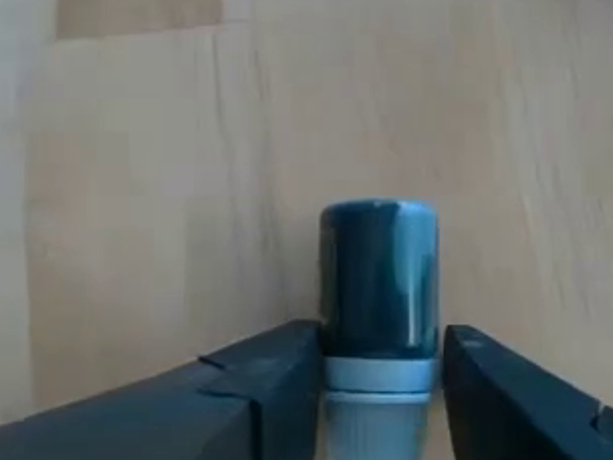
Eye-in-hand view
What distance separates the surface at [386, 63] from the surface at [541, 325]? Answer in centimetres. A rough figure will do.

around 5 cm

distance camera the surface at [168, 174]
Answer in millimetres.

around 110 mm

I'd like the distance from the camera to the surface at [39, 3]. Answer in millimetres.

around 114 mm

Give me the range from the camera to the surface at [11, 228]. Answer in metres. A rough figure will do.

around 0.11 m

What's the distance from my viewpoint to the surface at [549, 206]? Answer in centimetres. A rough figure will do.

around 11 cm

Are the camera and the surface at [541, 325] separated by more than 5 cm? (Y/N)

Y

